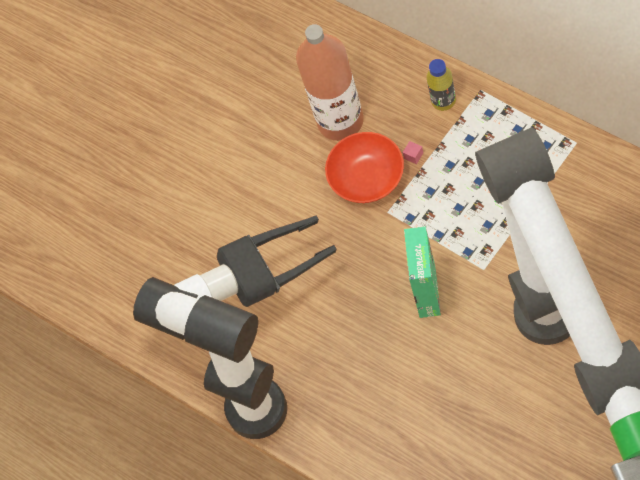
Tell me the distance from the viewpoint to the bottle at [329, 84].
Answer:
~3.03 metres.
What is the Euclidean distance between the box at [422, 272] and the bowl at [364, 167]?
Answer:
~0.35 metres.
How far is the box at [422, 272] from me, looking through this camera?
Answer:
~2.89 metres.
How distant is the bottle at [329, 84] from the spot at pixel [60, 361]?
Answer:
~1.23 metres.
